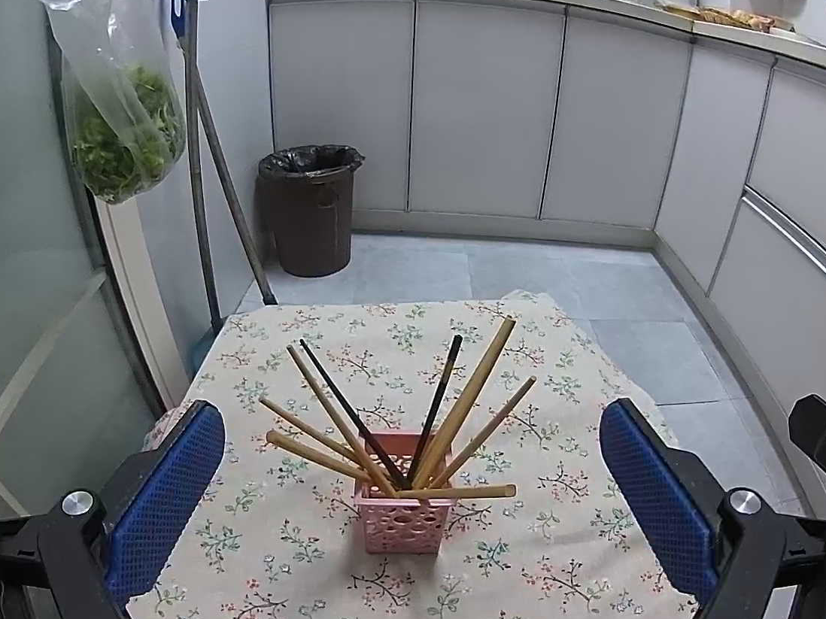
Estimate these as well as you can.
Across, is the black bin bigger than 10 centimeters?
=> yes
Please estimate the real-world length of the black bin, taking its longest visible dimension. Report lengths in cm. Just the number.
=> 37.1
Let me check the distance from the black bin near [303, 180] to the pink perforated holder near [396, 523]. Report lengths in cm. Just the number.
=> 89.5
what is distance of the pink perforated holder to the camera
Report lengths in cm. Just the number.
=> 34.6
